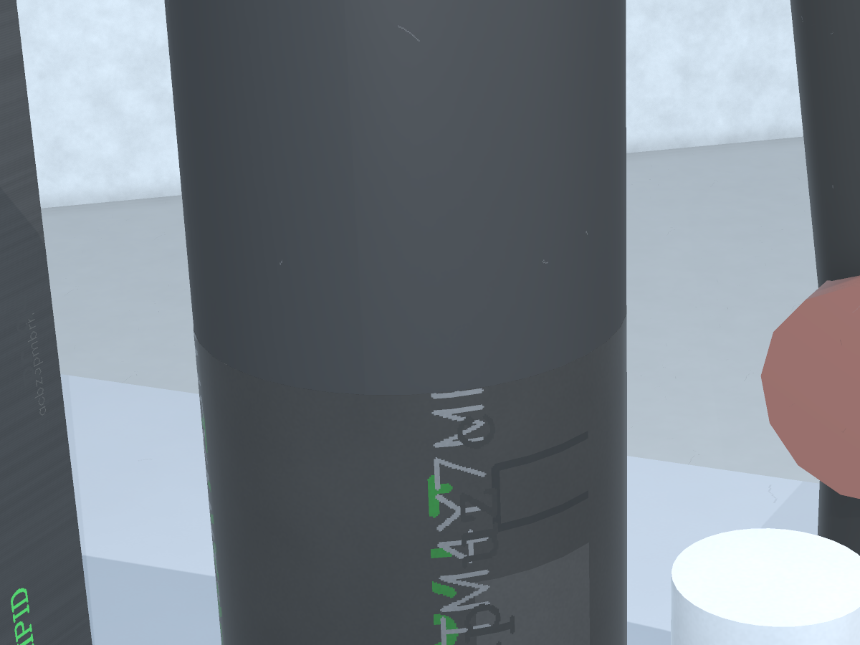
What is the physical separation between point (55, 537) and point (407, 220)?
0.594ft

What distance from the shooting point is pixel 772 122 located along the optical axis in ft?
12.706

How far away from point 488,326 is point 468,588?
54 mm

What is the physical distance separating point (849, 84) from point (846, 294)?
49 mm

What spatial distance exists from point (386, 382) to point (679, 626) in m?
0.087

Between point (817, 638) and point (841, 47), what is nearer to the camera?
point (817, 638)

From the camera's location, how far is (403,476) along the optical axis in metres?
0.362

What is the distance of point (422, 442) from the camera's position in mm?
359

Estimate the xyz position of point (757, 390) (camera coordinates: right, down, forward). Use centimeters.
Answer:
(46.3, 9.6, 274.9)

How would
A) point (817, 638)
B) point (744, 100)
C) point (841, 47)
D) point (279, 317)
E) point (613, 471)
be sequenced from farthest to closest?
point (744, 100) → point (841, 47) → point (613, 471) → point (279, 317) → point (817, 638)

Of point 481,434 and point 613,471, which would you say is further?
point 613,471

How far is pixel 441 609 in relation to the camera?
372 millimetres

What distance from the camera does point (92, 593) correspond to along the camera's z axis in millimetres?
607

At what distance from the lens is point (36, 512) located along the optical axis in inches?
18.71

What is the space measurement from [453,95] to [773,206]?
322.8cm

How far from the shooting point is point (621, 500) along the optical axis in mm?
397

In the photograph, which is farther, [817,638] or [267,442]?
[267,442]

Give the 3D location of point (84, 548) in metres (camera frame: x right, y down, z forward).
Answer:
(-0.113, 0.074, 0.634)

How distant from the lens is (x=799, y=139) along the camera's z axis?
3880mm

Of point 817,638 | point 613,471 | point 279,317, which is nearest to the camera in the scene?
point 817,638

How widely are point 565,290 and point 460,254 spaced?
0.025m

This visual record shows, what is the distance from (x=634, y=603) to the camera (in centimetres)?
58.8

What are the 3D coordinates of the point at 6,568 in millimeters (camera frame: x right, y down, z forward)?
(-102, 59, 469)
